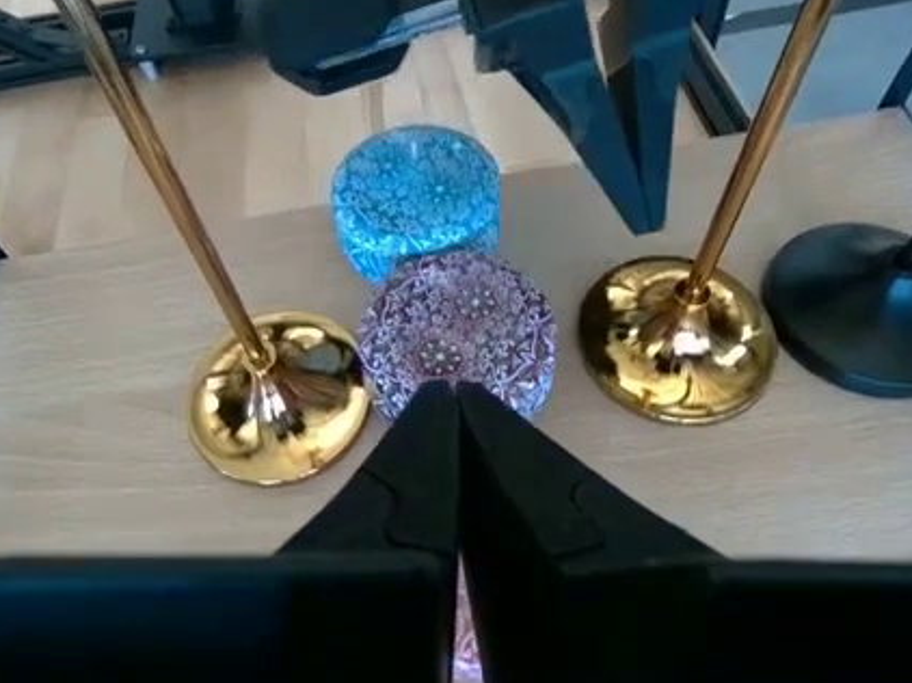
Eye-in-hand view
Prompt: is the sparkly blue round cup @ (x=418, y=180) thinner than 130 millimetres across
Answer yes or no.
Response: yes

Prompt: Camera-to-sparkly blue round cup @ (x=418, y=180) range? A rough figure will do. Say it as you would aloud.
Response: two hundred fifty-two millimetres

